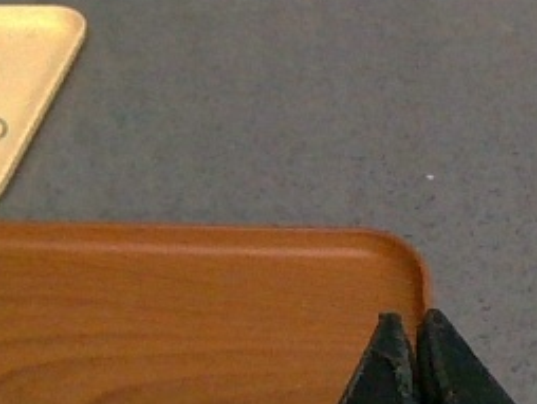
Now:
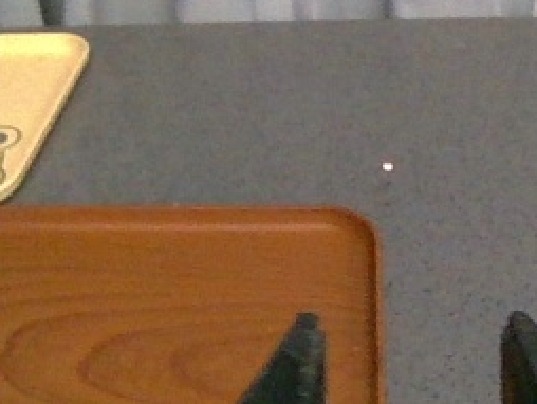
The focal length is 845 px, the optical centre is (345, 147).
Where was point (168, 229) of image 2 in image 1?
[176, 251]
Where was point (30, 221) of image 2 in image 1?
[16, 238]
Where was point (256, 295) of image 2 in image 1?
[282, 339]
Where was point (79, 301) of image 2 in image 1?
[71, 343]
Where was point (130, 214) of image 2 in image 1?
[132, 232]
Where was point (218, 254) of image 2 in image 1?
[236, 285]
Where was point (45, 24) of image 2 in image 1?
out of view
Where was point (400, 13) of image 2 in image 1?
out of view
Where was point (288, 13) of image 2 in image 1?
out of view
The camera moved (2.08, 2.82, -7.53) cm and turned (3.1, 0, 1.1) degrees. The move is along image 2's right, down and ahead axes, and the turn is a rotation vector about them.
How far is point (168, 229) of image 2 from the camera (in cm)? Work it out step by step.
Same point in image 1: (176, 251)
Lens distortion: small
Corrected for the turn = (176, 251) rotated by (-3.1, 0, -1.1) degrees = (177, 301)
Disparity in y = 301 − 229 = 72 px
Pixels from centre = 301 − 147 = 154 px
Depth = (focal length × move down − pixels from centre × move ahead) / disparity = (845 × 2.82 − 154 × (-7.53)) / 72 = (2382.9 − (-1159.62)) / 72 = 3542.52 / 72 = 49.2 cm
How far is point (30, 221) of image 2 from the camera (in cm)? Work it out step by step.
Same point in image 1: (16, 238)
Lens distortion: small
Corrected for the turn = (16, 238) rotated by (-3.1, 0, -1.1) degrees = (16, 291)
Disparity in y = 291 − 221 = 70 px
Pixels from centre = 291 − 147 = 144 px
Depth = (focal length × move down − pixels from centre × move ahead) / disparity = (845 × 2.82 − 144 × (-7.53)) / 70 = (2382.9 − (-1084.32)) / 70 = 3467.22 / 70 = 49.5 cm
